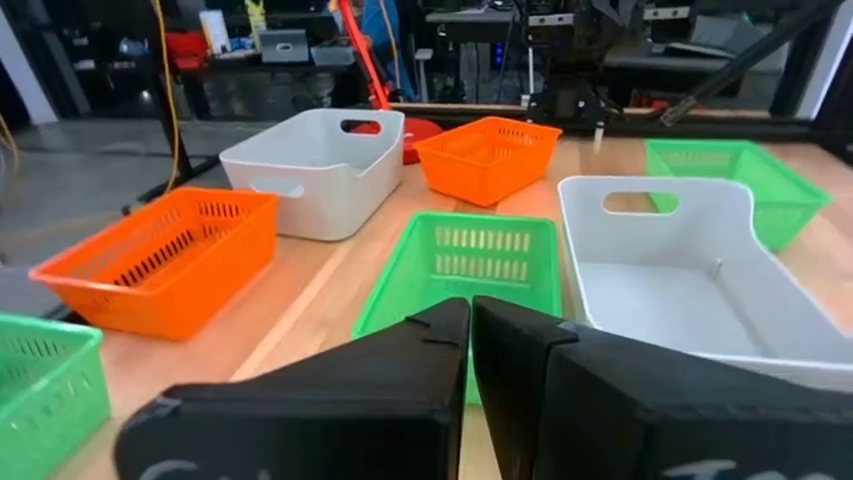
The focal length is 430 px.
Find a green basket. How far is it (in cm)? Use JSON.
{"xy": [467, 255], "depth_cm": 36.9}
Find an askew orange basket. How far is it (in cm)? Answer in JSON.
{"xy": [152, 274], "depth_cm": 40.0}
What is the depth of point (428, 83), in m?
2.924
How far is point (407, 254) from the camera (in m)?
0.329
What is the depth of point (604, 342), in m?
0.061
